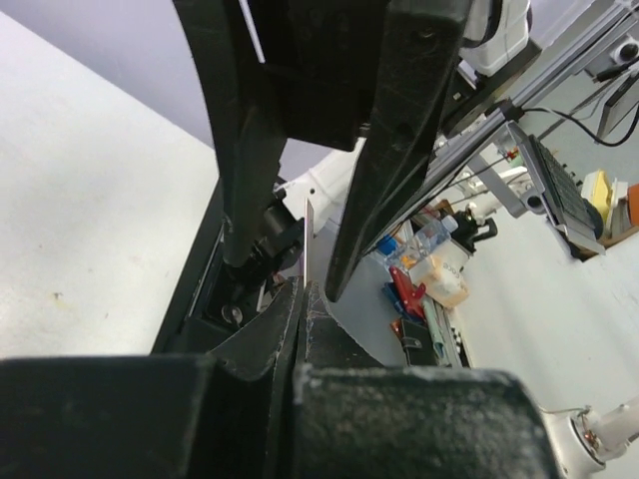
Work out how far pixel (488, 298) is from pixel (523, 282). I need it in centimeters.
22 centimeters

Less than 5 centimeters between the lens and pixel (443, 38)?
no

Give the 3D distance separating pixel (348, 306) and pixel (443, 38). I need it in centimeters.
63 centimeters

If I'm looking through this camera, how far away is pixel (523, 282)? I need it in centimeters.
236 centimeters

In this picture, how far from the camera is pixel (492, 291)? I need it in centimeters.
246 centimeters

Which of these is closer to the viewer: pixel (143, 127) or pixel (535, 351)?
pixel (143, 127)

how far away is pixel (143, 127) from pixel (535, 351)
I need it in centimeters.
214 centimeters

